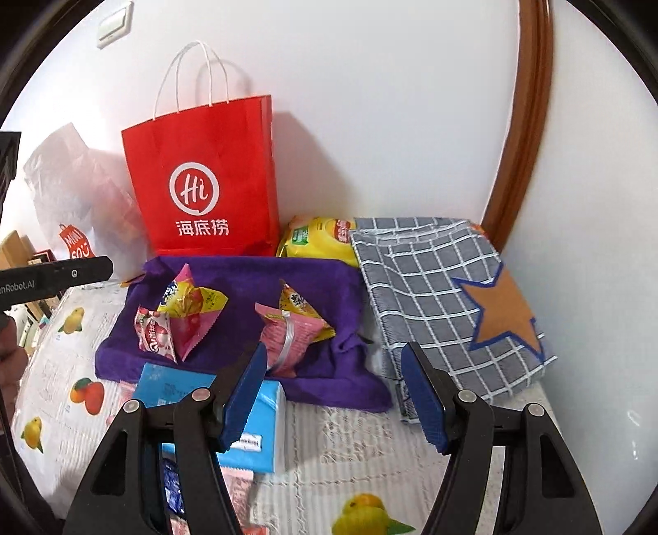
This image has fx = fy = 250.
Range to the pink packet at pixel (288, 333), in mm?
247 millimeters

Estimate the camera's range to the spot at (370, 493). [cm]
17.6 centimeters

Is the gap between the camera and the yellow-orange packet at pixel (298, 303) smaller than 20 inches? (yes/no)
yes

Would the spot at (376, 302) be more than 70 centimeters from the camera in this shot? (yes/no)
no

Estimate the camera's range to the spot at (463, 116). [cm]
35.4 centimeters

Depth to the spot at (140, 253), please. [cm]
36.3 centimeters

